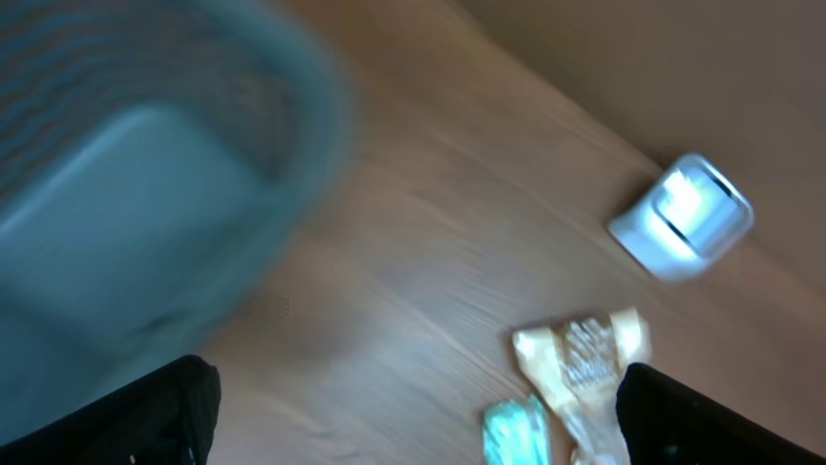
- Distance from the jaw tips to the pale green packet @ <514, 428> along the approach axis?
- Around 10.0 in to go.
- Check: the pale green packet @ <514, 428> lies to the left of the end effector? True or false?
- false
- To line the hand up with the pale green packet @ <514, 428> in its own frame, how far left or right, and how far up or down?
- The gripper should go 4.4 in right and 13.0 in down.
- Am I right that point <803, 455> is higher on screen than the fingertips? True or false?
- False.
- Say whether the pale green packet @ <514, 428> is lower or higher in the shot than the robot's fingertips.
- In the shot, the pale green packet @ <514, 428> appears lower than the robot's fingertips.
